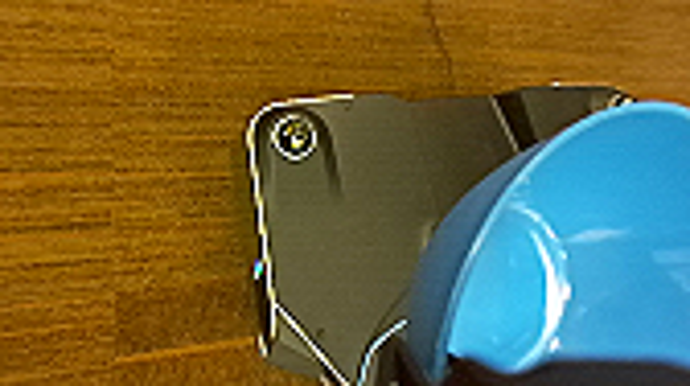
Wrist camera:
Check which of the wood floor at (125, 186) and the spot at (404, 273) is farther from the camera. The wood floor at (125, 186).
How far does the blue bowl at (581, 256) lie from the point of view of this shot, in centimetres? That's 17.2 centimetres.
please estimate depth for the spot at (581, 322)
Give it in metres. Estimated at 0.171 metres.
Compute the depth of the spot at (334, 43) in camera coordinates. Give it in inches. About 31.8 inches.
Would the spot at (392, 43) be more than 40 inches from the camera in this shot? No
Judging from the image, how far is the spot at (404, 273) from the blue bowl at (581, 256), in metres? My estimate is 0.291 metres.
